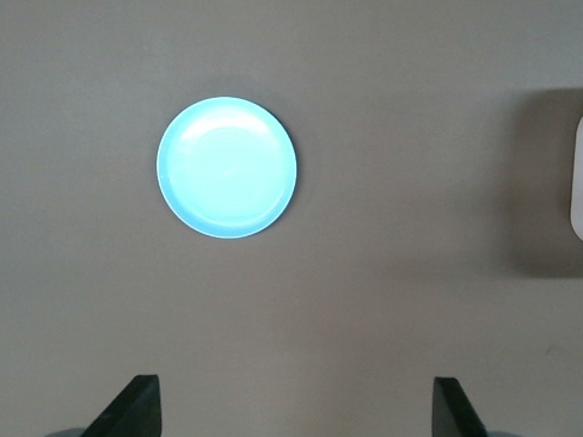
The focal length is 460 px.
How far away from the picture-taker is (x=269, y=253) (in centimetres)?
64.9

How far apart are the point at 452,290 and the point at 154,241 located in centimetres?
42.3

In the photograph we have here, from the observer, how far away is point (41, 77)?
0.637 metres

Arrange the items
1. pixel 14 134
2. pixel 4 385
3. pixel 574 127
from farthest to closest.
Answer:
pixel 4 385 > pixel 14 134 > pixel 574 127

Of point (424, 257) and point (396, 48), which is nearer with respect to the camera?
point (396, 48)

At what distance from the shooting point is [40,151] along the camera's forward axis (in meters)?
0.653

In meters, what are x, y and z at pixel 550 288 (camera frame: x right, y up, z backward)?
(0.364, -0.098, -0.622)

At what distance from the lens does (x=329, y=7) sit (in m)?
0.591

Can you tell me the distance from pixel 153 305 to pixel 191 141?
0.241 meters

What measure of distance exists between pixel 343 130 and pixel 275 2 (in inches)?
7.19

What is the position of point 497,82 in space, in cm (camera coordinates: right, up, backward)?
(26.8, 17.7, -58.6)

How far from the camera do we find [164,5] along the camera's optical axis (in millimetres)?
609

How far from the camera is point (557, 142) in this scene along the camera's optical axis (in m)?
0.591

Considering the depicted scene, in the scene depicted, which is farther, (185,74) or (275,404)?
(275,404)

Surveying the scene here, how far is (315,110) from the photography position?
0.613m

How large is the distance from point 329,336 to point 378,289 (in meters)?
0.098

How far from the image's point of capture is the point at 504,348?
64.2 centimetres

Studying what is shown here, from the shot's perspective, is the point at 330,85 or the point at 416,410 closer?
the point at 330,85

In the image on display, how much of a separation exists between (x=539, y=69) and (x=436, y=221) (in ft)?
0.774

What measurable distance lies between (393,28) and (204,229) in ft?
1.188

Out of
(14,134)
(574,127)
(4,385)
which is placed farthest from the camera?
(4,385)

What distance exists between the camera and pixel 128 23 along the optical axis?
2.021 ft

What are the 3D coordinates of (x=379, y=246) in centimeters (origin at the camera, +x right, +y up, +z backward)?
(12.2, -3.9, -63.4)
